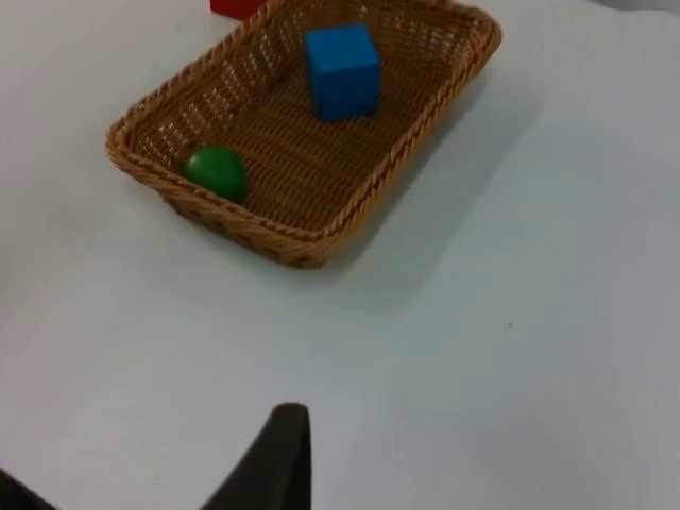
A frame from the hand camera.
From the lens, the blue cube is about 49.6 cm away.
To grasp the blue cube, the gripper must open about 5.8 cm.
